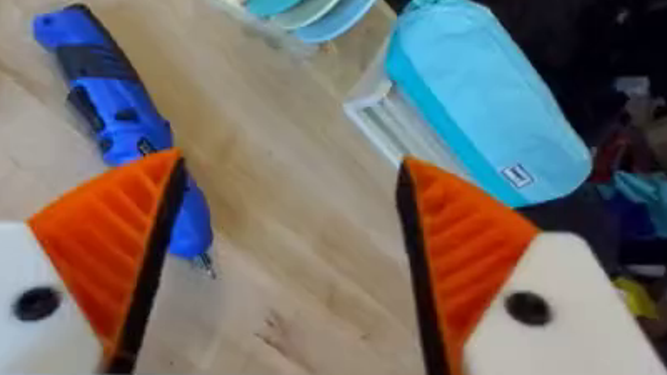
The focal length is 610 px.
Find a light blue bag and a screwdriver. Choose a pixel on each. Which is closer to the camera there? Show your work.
Light blue bag: pixel (481, 102), depth ≈ 53.4 cm
Screwdriver: pixel (117, 117), depth ≈ 43.3 cm
Comparison: 43.3 < 53.4
Closer to the camera: screwdriver
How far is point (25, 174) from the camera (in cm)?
43.0
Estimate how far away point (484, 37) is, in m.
0.505
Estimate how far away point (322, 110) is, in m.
0.578
